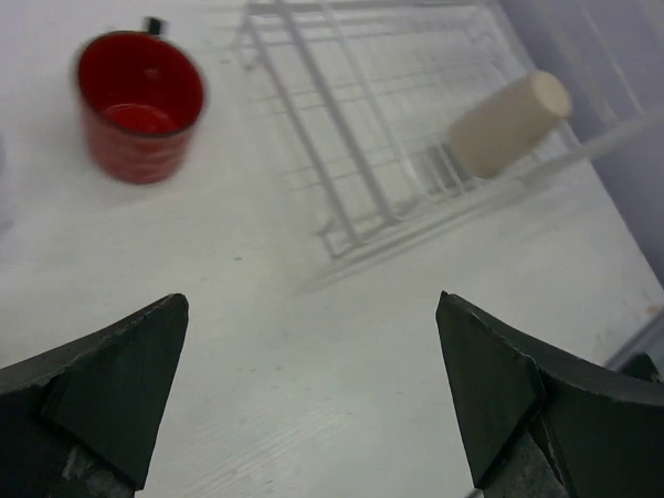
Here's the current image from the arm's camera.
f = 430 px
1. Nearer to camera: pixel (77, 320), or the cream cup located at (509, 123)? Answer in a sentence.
Of pixel (77, 320) and the cream cup located at (509, 123), the lower depth value goes to pixel (77, 320).
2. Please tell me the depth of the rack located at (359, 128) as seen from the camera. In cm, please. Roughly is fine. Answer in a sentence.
In camera coordinates, the rack located at (359, 128) has a depth of 48 centimeters.
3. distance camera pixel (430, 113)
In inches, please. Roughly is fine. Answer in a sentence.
From the lens, pixel (430, 113) is about 21 inches away.
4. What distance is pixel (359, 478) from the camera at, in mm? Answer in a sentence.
Looking through the camera, pixel (359, 478) is about 360 millimeters away.
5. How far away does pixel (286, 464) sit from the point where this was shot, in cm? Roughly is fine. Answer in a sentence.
The camera sees pixel (286, 464) at a depth of 34 centimeters.
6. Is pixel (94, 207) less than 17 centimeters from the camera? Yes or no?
no
